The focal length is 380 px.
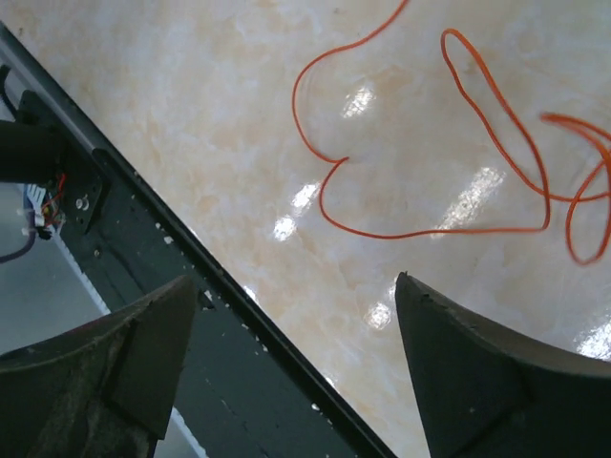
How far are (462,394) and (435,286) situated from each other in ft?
0.415

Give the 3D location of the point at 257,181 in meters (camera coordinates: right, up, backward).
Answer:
(-0.035, 0.037, -0.274)

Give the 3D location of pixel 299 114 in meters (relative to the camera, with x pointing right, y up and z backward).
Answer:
(-0.004, 0.079, -0.253)

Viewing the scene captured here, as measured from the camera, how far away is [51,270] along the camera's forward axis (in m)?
0.433

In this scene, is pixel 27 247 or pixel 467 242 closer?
pixel 467 242

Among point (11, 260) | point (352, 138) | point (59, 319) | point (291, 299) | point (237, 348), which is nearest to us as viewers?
point (352, 138)

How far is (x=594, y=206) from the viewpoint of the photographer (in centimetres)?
17.1

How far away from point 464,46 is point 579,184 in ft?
0.300

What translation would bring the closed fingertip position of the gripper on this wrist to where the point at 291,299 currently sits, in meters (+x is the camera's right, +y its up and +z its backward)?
(-0.006, -0.027, -0.115)

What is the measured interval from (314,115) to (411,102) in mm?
64

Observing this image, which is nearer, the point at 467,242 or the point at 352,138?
the point at 467,242

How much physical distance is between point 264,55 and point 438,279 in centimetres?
19.2

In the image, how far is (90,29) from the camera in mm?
378

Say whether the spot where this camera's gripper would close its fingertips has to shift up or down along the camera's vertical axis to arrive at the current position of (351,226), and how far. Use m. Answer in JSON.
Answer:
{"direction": "up", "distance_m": 0.024}

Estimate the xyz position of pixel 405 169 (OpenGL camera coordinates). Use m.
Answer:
(0.058, 0.036, -0.217)

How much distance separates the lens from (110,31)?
14.17 inches

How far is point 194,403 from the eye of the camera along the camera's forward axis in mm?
311

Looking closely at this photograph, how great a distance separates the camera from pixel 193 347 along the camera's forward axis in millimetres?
311

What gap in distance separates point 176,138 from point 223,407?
0.738ft

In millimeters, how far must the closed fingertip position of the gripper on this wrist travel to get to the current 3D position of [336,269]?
98

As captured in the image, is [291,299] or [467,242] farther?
[291,299]

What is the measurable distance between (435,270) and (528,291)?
0.152ft

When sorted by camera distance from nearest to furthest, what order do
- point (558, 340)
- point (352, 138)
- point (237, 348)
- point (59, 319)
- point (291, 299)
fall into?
point (558, 340) → point (352, 138) → point (291, 299) → point (237, 348) → point (59, 319)

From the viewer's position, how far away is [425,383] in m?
0.115

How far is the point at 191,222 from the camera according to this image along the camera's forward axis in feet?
1.024

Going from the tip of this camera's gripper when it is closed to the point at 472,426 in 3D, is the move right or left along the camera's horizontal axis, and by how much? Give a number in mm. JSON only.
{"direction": "right", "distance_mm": 42}

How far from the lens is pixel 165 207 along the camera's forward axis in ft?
1.098
